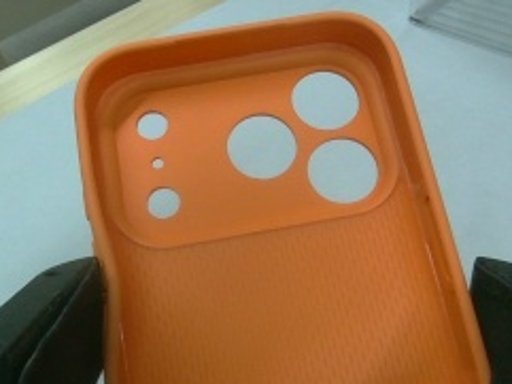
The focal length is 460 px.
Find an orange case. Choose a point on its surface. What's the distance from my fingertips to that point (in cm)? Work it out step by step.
Where the fingertips would meet: pixel (280, 285), depth ≈ 11.4 cm
Orange case: pixel (298, 376), depth ≈ 9.0 cm
Ahead = object depth - fingertip depth = 9.0 - 11.4 = -2.4 cm
Right of the fingertips ≈ 0.2 cm
Down from the fingertips ≈ 1.6 cm
Straight-line distance = √(ahead² + right² + down²) = √((-2.4)² + 0.2² + 1.6²) = 2.9 cm
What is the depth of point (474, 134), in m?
0.235
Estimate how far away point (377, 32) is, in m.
0.098
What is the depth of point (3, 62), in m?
1.309
